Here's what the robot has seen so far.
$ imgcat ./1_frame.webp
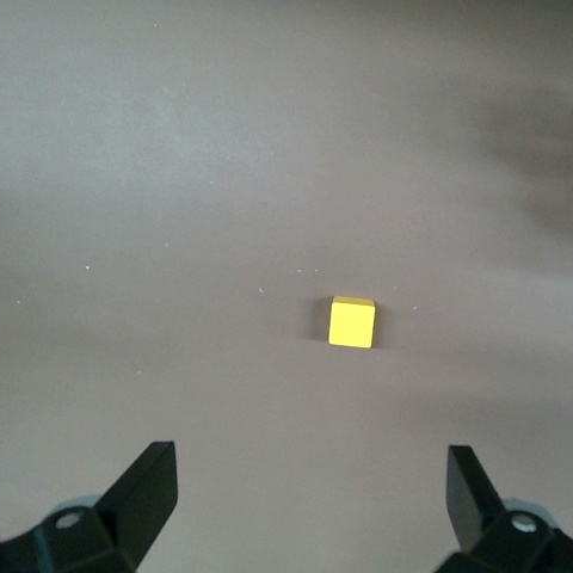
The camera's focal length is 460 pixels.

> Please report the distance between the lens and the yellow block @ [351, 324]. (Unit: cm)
53.6 centimetres.
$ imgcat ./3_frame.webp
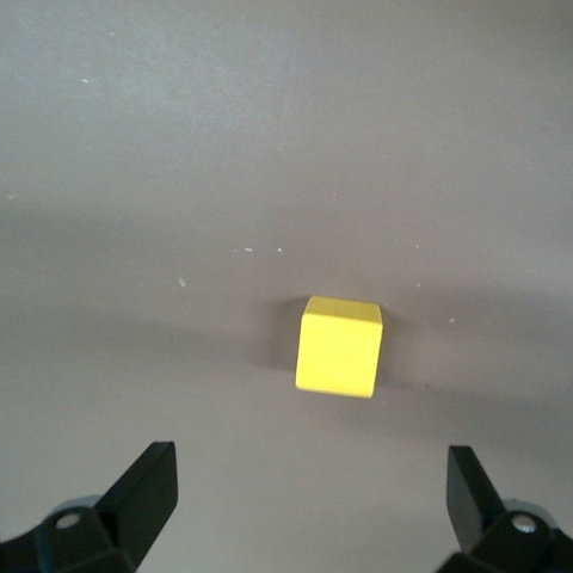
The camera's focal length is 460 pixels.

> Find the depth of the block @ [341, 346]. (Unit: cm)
28.8 centimetres.
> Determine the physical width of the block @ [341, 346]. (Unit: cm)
5.1 centimetres.
